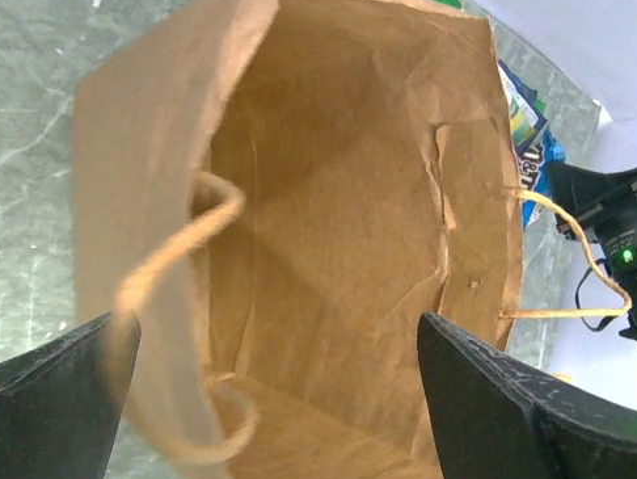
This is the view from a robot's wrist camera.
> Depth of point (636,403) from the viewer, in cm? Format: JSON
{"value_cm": 82.3}
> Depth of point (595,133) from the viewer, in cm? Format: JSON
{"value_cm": 92.7}
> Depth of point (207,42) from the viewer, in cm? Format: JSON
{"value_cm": 21.6}
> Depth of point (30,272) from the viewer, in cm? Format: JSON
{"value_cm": 40.9}
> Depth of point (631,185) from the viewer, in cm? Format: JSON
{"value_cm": 48.7}
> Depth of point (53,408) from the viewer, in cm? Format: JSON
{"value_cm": 9.5}
